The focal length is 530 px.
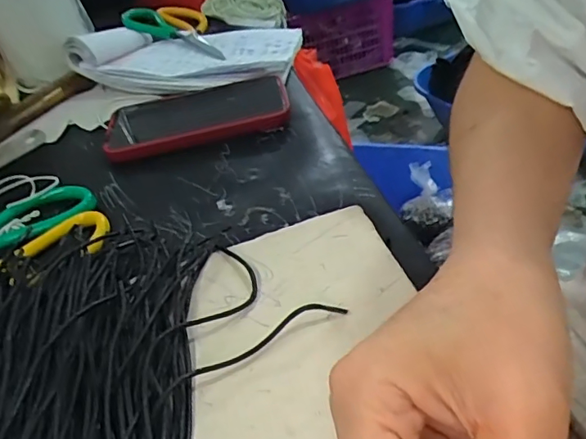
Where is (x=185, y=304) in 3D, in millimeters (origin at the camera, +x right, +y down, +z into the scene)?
(-59, 46, 293)

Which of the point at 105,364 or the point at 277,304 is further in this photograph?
the point at 277,304

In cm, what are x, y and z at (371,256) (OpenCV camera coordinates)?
(4.5, 2.1, 30.6)

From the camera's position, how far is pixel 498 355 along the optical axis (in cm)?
15.0

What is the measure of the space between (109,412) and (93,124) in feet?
1.186

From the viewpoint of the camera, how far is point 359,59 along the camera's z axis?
2.319 meters

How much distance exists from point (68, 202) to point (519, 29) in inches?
13.67

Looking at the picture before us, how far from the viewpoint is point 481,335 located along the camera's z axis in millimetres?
154

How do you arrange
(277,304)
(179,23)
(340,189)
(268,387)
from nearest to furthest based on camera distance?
(268,387)
(277,304)
(340,189)
(179,23)

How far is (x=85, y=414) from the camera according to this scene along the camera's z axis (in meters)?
0.233

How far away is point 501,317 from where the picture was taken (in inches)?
6.17

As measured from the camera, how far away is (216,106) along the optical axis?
542mm

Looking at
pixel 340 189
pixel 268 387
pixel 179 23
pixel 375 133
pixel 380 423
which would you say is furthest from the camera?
pixel 375 133

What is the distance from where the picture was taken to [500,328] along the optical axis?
0.505ft

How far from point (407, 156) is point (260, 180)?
1.025m

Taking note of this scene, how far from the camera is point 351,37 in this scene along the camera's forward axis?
2270 mm

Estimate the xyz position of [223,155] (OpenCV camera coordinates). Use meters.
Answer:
(-0.059, -0.054, 0.452)

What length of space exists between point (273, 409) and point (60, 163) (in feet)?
1.092

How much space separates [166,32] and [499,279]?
22.42 inches

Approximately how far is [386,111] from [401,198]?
2.521 feet

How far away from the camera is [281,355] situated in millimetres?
262

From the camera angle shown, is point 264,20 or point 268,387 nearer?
point 268,387

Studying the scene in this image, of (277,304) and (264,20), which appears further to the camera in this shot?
(264,20)
